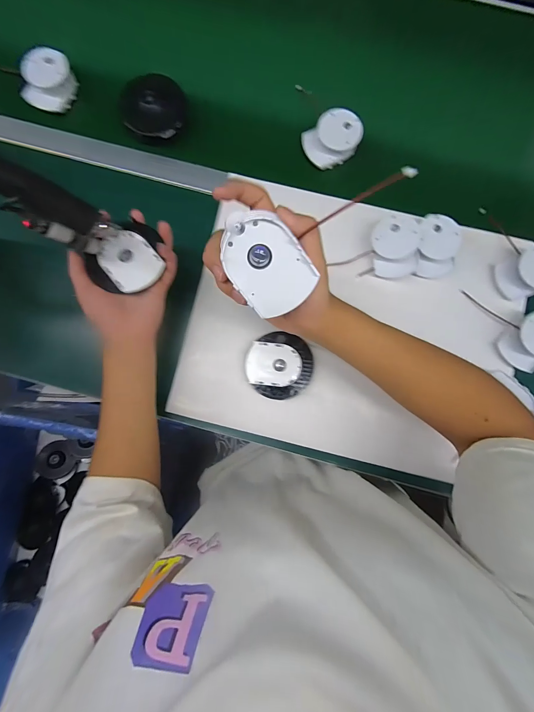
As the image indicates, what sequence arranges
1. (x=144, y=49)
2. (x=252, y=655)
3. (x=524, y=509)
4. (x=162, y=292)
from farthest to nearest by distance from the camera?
(x=144, y=49)
(x=162, y=292)
(x=524, y=509)
(x=252, y=655)

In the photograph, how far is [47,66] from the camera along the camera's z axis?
1.503ft

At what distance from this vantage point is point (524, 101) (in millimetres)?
563

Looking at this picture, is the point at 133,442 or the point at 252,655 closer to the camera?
the point at 252,655

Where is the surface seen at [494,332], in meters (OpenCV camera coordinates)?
(0.330, -0.035, 0.440)

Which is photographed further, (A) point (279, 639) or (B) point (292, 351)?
(B) point (292, 351)

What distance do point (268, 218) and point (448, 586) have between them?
0.952ft

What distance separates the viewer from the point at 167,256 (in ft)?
1.222

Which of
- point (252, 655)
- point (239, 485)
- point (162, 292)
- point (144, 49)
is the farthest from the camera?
point (144, 49)

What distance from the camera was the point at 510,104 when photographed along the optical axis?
0.574 m

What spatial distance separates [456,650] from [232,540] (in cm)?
18.0

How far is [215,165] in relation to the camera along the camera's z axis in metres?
0.887

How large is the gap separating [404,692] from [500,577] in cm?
11.3

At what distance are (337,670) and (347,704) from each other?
1.3cm

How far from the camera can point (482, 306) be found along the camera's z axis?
44.5 cm

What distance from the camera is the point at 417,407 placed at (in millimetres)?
333

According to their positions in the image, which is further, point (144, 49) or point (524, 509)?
point (144, 49)

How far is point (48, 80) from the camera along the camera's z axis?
46.4 cm

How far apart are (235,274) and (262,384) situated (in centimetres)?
21.9

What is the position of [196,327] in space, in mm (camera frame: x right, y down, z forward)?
(-107, -45, 460)

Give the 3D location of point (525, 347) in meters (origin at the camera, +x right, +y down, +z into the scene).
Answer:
(0.360, -0.013, 0.424)

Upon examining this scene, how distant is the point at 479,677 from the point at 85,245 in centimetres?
44.8

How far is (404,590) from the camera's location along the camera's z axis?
0.715 feet
